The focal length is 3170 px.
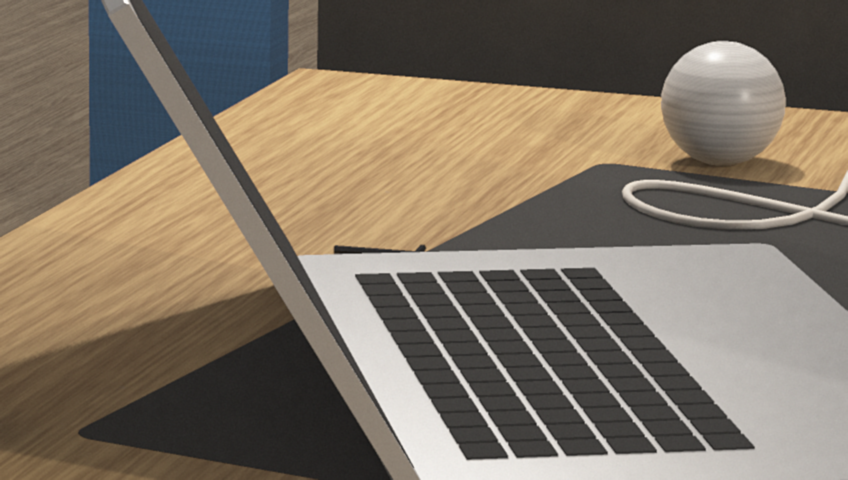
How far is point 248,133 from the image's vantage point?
1.767 meters

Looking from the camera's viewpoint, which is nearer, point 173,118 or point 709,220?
point 173,118

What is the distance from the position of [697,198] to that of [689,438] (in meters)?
0.444

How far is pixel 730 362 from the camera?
1.310m

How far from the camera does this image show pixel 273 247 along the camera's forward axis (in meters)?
1.104

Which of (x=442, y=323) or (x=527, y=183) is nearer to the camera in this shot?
(x=442, y=323)

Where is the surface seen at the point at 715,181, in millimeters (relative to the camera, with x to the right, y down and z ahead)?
(154, -31, 1677)

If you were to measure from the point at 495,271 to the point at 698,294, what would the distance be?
9.4 cm

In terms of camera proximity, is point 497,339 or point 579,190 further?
point 579,190

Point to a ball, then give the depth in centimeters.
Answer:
(723,103), 167.6 centimeters

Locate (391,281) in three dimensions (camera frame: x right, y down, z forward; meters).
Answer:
(-0.015, 0.019, 1.418)

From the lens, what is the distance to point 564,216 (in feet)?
5.235

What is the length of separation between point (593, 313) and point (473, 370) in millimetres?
107

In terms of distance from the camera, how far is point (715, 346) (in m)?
1.332

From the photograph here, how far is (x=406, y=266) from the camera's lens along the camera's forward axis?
144.8 cm

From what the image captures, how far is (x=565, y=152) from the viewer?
1.737m

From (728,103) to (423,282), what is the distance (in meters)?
0.316

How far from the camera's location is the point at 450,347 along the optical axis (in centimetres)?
131.9
